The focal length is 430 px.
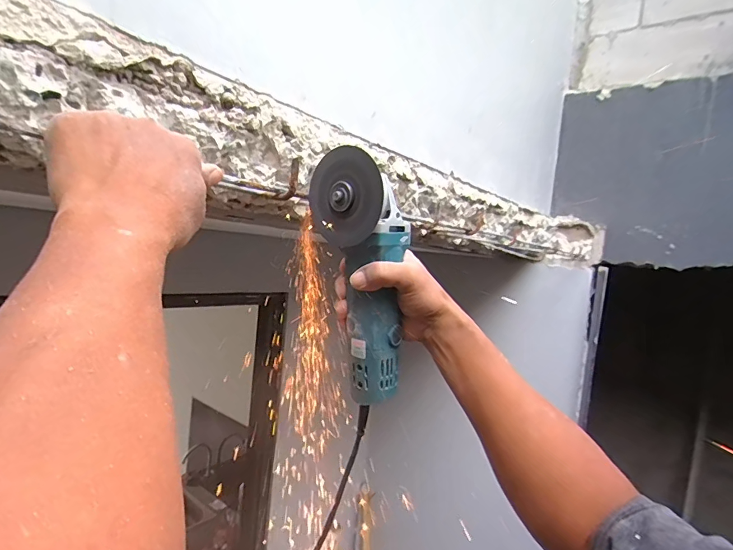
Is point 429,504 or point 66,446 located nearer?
point 66,446

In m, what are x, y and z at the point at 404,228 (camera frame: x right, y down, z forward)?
(0.042, -0.051, 0.466)

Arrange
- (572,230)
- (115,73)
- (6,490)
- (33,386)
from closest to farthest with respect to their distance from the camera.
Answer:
1. (6,490)
2. (33,386)
3. (115,73)
4. (572,230)

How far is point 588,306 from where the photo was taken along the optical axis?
1.651 m

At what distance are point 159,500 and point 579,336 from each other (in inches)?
72.05

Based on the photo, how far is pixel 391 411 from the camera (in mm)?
2061

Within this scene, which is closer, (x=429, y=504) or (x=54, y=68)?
(x=54, y=68)

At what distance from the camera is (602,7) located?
1867 millimetres

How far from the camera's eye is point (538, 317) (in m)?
1.801

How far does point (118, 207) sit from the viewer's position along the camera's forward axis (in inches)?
9.42

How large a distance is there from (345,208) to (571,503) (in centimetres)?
34.3

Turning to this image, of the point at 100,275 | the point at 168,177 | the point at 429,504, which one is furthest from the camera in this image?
the point at 429,504

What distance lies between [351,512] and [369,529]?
119mm

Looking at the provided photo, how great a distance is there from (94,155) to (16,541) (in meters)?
0.234

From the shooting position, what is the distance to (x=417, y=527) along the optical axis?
2087 millimetres

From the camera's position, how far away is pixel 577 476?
15.01 inches

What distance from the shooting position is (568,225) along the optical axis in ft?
5.407

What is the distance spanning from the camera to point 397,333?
472mm

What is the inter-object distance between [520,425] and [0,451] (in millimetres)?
404

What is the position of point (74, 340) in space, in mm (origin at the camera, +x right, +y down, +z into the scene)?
(-104, 23, 152)

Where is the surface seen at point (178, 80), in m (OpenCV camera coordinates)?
(-0.214, -0.221, 0.486)

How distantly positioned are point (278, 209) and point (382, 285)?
331 millimetres
